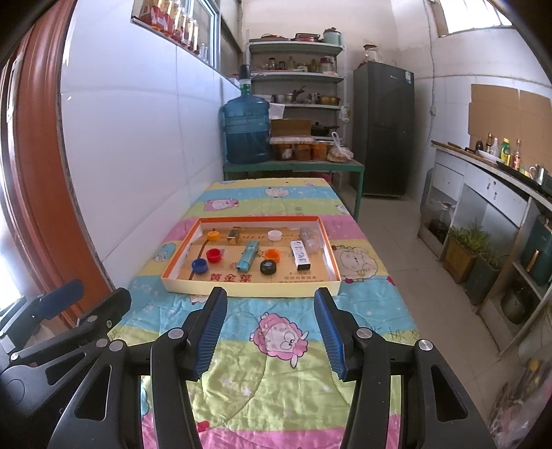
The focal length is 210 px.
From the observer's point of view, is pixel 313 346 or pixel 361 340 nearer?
pixel 361 340

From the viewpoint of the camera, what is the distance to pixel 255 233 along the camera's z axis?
500mm

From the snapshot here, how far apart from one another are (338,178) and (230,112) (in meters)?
1.55

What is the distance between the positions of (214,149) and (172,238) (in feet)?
2.08

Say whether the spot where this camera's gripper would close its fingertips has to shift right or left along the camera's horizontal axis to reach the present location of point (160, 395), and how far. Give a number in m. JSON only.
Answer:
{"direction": "left", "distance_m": 0.035}

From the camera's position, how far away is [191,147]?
683 millimetres

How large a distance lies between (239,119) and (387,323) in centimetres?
114.8

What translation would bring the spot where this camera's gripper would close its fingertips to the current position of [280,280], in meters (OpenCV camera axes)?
(0.013, 0.041, 0.238)

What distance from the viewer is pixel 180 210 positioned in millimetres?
622

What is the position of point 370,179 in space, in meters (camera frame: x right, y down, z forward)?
(1.029, -0.599, 2.024)

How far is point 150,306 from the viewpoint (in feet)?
1.01

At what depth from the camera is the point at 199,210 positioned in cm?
64.3

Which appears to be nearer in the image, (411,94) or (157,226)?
(157,226)

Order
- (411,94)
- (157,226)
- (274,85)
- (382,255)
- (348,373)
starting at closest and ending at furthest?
1. (348,373)
2. (157,226)
3. (382,255)
4. (411,94)
5. (274,85)

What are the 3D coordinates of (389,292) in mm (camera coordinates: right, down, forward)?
(206, 98, 327)

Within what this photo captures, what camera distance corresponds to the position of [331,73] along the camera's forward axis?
165.5 centimetres

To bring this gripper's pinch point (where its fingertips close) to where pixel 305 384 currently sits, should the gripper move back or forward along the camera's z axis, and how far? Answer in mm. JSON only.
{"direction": "forward", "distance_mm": 77}

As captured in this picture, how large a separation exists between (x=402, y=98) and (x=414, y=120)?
268 mm

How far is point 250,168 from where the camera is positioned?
114.1 cm

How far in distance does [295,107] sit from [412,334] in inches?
91.45

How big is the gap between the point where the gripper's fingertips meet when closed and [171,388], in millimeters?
88

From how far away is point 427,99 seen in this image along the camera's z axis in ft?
4.68

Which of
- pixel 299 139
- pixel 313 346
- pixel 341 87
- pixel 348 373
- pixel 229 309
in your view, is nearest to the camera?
pixel 348 373

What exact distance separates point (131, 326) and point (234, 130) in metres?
1.10

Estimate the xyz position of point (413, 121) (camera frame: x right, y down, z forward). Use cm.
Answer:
(148.7, -120.3, 163.0)

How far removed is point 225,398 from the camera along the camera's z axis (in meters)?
0.19

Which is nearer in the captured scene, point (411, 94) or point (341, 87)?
point (411, 94)
